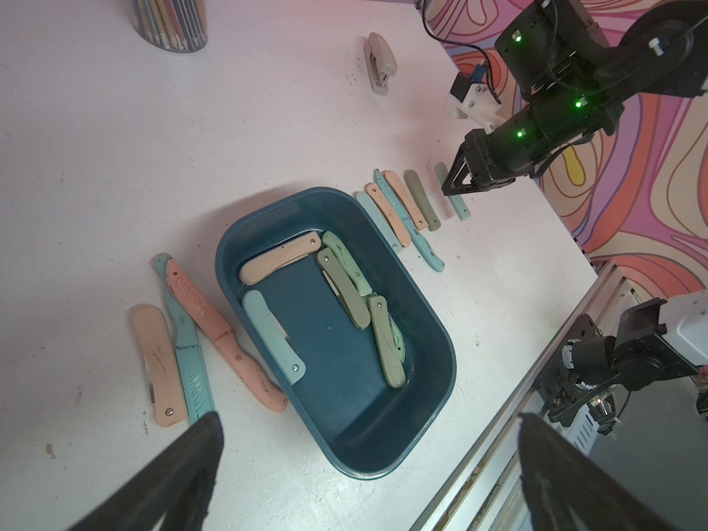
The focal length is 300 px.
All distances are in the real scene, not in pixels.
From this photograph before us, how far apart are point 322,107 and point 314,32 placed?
16.4cm

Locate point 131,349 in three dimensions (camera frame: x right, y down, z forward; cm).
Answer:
(-18.7, 6.6, 25.9)

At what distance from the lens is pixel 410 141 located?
0.497 metres

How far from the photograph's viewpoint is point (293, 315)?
31.5 cm

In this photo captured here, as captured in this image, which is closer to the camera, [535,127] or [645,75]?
[645,75]

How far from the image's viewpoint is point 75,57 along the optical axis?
0.329 meters

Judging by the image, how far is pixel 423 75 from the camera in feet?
1.936

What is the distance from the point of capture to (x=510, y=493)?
342 mm

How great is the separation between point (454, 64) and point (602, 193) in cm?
40.8

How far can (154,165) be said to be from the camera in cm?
32.1

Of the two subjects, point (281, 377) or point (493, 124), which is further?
point (493, 124)

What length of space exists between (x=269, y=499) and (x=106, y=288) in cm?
22.1

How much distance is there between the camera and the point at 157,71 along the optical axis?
362 millimetres

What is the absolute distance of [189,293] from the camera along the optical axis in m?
0.276

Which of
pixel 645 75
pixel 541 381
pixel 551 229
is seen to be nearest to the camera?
pixel 645 75

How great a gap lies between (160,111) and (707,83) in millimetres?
513

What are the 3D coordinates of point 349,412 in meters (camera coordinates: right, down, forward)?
(-0.004, 0.139, 0.304)
